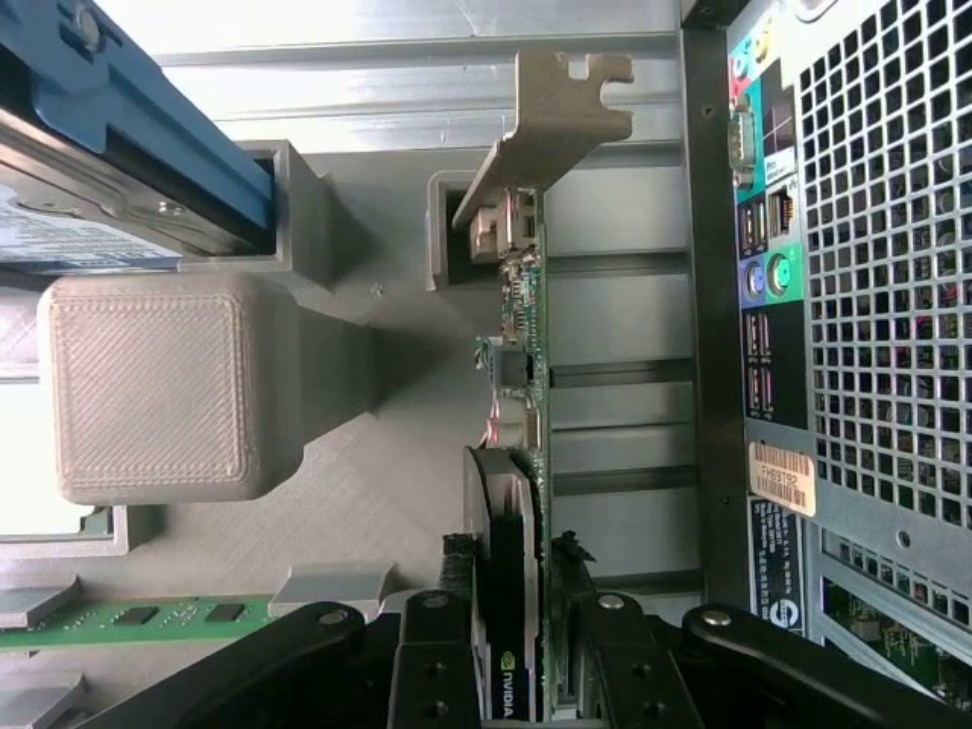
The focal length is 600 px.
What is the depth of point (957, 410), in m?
0.12
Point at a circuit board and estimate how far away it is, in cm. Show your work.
Position in the image: (82, 623)
Endpoints: (34, 627), (268, 616)
Size in pixels = sqrt((268 - 34)**2 + (627 - 616)**2) = 234 px
Actual size ~ 7.3 cm
Depth = focal length * actual size / size in pixels = 600 * 7.3 / 234 = 18.7 cm
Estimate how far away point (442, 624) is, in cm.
9.6
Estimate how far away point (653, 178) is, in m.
0.22
